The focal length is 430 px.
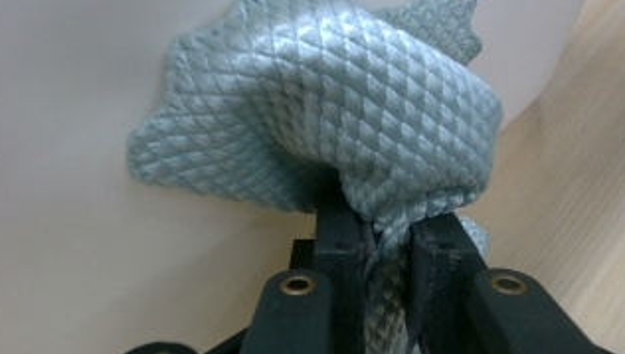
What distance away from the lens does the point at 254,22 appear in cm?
7.7

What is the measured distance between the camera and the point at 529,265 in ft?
0.508

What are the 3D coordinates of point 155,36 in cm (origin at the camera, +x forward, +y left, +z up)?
(7.3, 2.6, 2.3)

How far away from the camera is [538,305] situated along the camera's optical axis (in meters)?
0.062

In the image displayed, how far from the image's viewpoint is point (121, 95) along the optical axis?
75 millimetres

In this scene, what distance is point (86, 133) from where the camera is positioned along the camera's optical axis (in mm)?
74

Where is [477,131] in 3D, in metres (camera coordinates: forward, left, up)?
(0.086, -0.034, 0.009)

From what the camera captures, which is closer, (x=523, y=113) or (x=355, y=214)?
(x=355, y=214)

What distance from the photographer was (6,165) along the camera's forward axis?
70mm

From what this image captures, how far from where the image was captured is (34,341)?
8.7 cm

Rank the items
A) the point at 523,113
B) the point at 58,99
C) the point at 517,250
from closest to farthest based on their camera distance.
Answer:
the point at 58,99
the point at 517,250
the point at 523,113

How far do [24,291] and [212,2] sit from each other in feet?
0.203

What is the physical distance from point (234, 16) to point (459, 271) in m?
0.060

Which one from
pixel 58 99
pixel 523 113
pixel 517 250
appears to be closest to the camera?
pixel 58 99

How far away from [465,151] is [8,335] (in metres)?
0.095

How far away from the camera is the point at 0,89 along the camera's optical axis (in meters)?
0.065

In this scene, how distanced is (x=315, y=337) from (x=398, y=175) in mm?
37

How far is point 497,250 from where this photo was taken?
0.528 feet

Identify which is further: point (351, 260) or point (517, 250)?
point (517, 250)

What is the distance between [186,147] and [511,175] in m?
0.145

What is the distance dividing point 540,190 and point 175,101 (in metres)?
0.152

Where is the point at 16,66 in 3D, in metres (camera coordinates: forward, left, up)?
(0.065, 0.042, 0.016)
